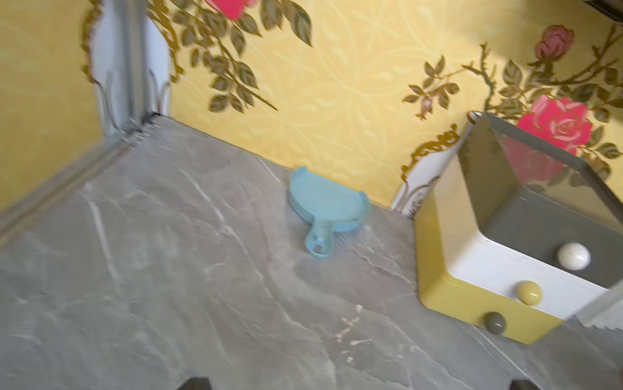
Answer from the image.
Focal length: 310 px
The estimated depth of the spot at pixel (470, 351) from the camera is 392mm.
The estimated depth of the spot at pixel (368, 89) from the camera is 496mm.
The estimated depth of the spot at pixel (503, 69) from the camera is 441mm.
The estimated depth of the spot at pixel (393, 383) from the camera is 336mm.
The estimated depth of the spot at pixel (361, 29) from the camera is 454mm.
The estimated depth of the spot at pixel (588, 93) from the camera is 429mm.
